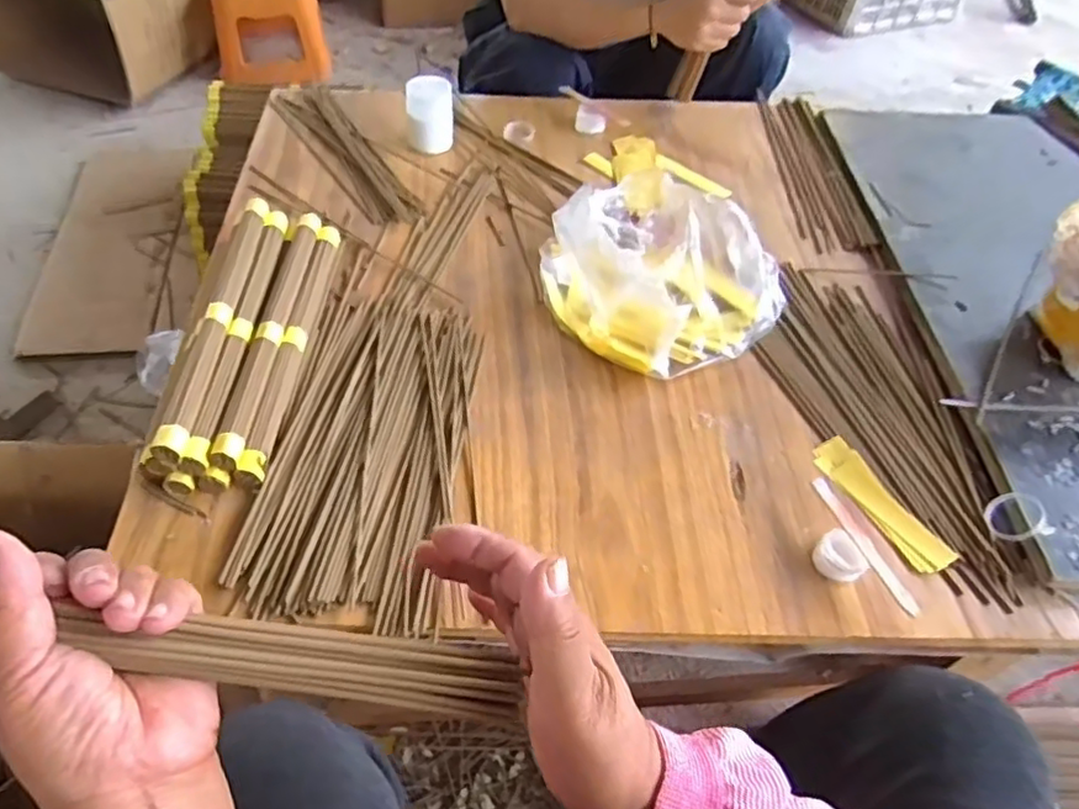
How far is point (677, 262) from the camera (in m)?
0.631
